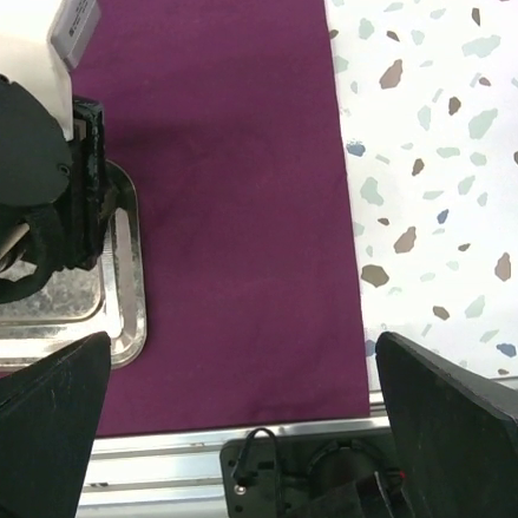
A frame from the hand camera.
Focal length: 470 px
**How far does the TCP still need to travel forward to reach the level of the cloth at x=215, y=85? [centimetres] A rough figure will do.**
I'd say 25 centimetres.

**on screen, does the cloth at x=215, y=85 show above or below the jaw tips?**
The cloth at x=215, y=85 appears above the jaw tips in the photo.

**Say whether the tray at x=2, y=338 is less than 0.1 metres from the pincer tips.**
no

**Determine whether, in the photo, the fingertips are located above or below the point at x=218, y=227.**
The fingertips appear below the point at x=218, y=227 in the photo.

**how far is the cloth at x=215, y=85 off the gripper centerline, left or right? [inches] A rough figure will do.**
It's 1 inch left.

